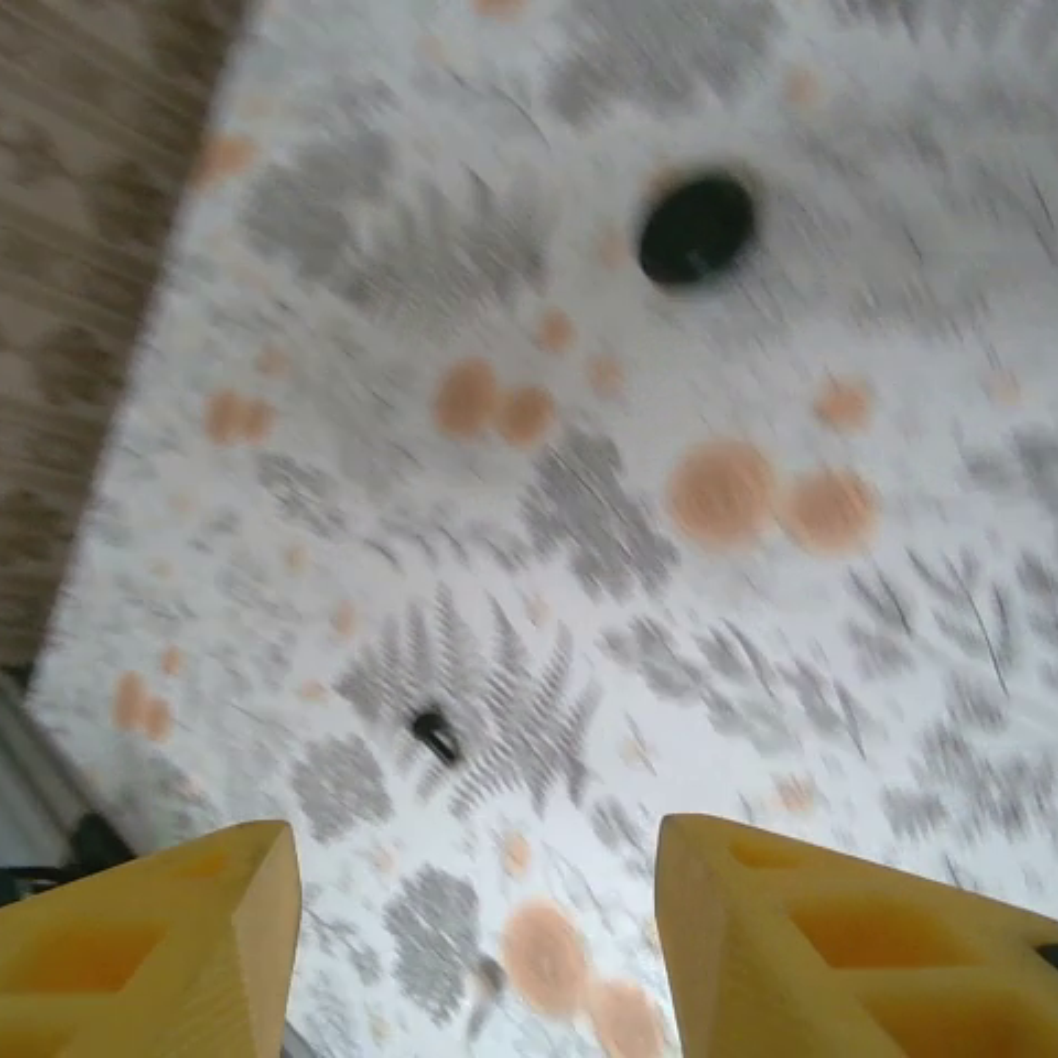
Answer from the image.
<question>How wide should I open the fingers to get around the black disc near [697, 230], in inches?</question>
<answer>~1.9 in</answer>
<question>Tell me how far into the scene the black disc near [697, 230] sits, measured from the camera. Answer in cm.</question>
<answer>~33.3 cm</answer>
